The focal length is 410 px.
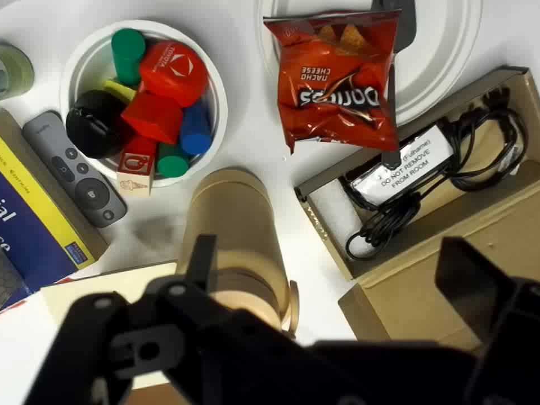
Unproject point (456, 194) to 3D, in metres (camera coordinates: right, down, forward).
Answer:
(0.223, -0.009, 0.508)

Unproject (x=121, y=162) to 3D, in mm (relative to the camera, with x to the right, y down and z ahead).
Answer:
(-138, -37, 377)

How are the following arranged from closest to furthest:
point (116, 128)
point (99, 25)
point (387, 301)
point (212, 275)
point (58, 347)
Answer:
point (58, 347), point (212, 275), point (116, 128), point (99, 25), point (387, 301)

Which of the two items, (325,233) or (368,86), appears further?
(325,233)

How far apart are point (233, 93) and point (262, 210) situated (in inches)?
5.27

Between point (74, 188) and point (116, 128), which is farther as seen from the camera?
point (74, 188)

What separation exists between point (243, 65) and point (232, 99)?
3.7 cm

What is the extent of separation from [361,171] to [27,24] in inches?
14.78

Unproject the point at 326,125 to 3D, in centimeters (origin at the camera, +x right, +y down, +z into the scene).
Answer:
(5.1, -7.0, 38.2)

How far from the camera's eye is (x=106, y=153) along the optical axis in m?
0.38

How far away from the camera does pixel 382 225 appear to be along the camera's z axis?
0.49m

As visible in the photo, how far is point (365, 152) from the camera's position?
0.47m

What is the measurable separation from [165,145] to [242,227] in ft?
0.42

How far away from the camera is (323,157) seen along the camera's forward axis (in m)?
0.48

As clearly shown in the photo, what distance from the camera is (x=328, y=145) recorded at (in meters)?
0.47

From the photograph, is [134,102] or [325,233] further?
[325,233]

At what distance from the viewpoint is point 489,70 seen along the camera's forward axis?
18.16 inches

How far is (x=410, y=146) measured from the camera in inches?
17.76

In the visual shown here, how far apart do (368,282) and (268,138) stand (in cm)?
21.0

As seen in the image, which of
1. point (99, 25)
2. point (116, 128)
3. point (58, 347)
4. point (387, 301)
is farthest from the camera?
point (387, 301)

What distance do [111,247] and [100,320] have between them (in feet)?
1.39

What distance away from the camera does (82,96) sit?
0.37 metres

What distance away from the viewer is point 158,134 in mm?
380
